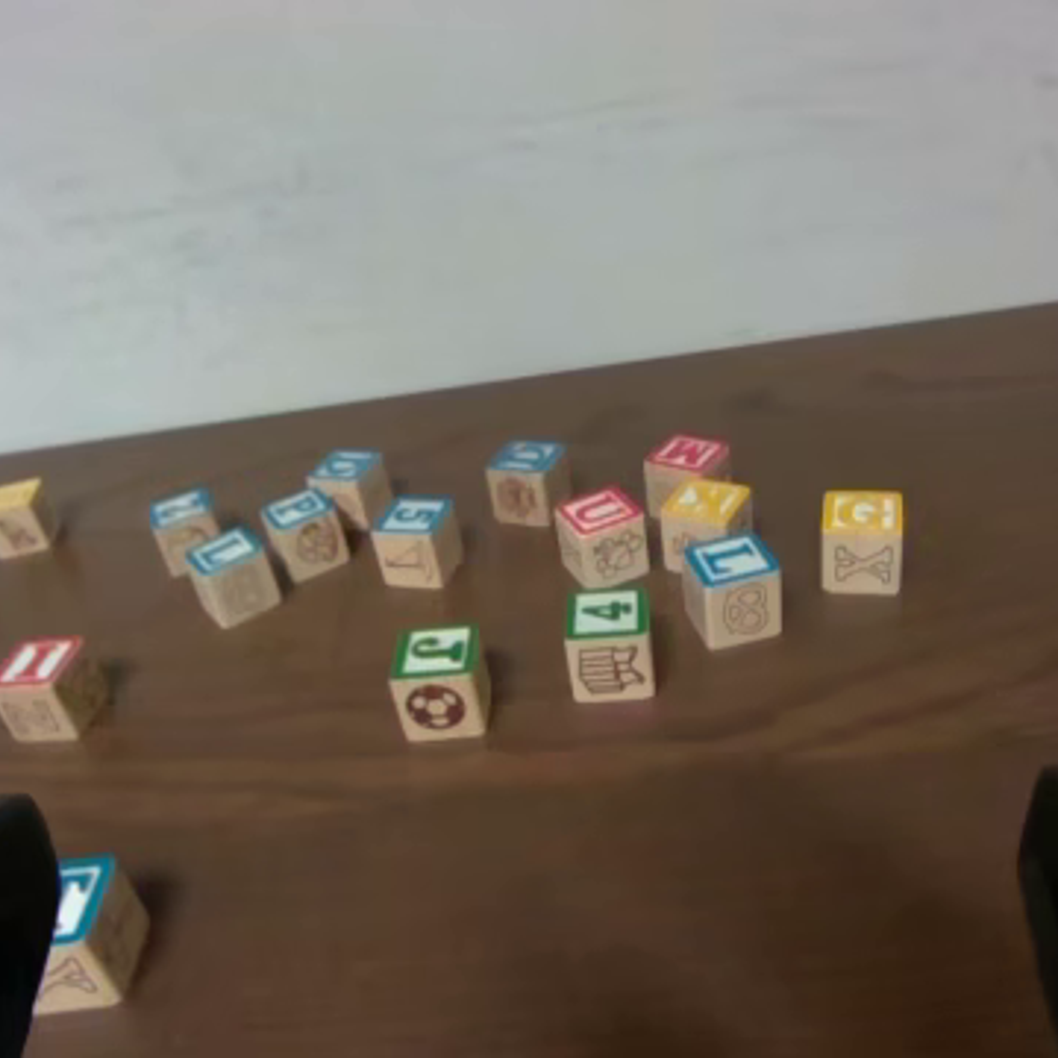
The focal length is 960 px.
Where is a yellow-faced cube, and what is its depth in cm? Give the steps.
Position in the image: (862, 515)
Opposite edges: (862, 492), (862, 592)
Size in pixels = 592 - 492 = 100 px
Actual size ≈ 4.1 cm
Depth = focal length × actual size / size in pixels = 960 × 4.1 / 100 = 39.4 cm
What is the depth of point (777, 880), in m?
0.28
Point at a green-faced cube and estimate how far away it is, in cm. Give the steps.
Position in the image: (606, 615)
Opposite edges: (604, 592), (613, 701)
Size in pixels = √((613 - 604)² + (701 - 592)²) = 109 px
Actual size ≈ 4.0 cm
Depth = focal length × actual size / size in pixels = 960 × 4.0 / 109 = 35.2 cm
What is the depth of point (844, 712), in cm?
33.0
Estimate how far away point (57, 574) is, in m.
0.51
